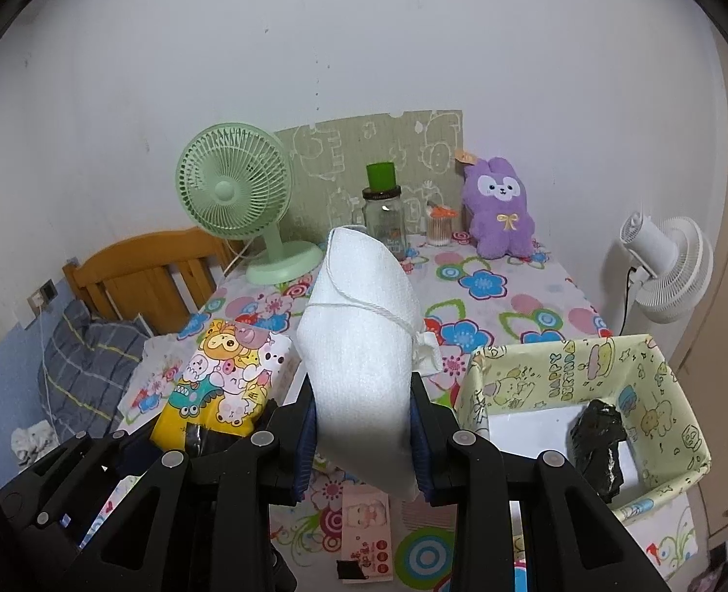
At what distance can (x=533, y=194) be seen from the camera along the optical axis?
1.961 ft

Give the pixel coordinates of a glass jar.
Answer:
(384, 216)

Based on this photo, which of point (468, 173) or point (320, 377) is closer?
point (320, 377)

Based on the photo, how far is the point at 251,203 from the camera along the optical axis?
0.451m

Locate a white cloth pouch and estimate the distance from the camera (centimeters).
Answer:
(363,342), 10.1 centimeters

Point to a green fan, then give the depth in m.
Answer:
(238, 201), 0.444 m

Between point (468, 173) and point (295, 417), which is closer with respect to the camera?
point (295, 417)

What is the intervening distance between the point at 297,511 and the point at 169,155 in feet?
2.695

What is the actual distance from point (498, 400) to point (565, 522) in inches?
8.72

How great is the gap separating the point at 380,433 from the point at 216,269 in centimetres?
81.9

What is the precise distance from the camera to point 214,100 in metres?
0.532

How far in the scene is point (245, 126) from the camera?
1.272 ft

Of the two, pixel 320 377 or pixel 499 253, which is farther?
pixel 499 253

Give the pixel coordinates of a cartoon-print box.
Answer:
(667, 376)

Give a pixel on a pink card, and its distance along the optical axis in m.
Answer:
[367, 537], 0.182 m

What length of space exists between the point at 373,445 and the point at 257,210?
1.491ft

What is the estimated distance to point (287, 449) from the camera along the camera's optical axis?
72mm

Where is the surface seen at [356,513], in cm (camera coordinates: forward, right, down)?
(20.3, -0.6, 18.1)

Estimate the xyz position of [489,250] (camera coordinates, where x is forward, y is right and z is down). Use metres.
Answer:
(0.531, 0.237, -0.087)

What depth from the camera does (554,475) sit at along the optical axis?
0.056 meters

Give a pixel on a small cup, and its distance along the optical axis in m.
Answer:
(440, 225), 0.587 m

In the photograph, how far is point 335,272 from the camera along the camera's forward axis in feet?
0.378

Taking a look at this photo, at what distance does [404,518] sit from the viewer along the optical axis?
0.656 feet
